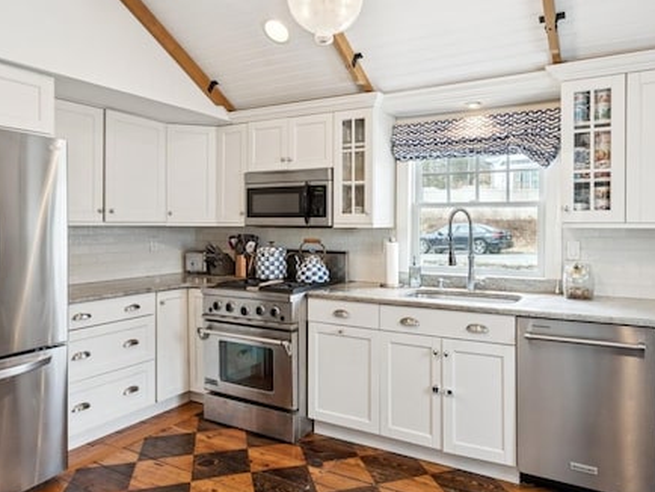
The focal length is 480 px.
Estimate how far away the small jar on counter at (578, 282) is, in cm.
289.6
